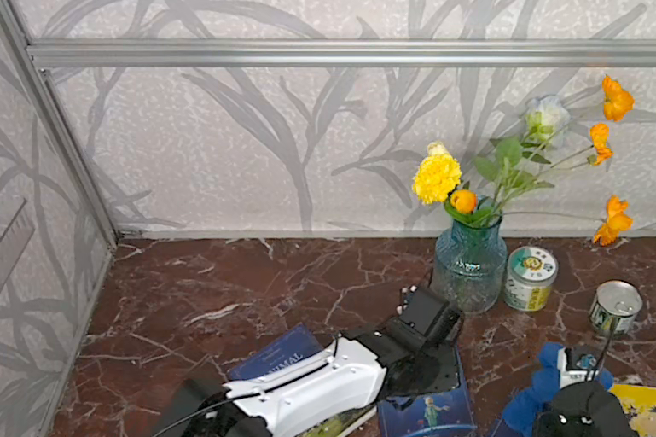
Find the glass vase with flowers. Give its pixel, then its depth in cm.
(469, 265), 103.3 cm
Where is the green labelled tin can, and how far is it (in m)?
(531, 270), 1.069 m
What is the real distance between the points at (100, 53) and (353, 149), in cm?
42.8
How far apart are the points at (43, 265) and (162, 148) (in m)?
0.283
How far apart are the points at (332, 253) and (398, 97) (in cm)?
32.3
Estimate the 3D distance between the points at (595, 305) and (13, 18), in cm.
100.3
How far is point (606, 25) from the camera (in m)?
0.954
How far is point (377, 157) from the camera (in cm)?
114.4
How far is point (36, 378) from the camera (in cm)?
103.0
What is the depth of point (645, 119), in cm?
107.6
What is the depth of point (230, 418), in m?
0.532
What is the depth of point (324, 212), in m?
1.236
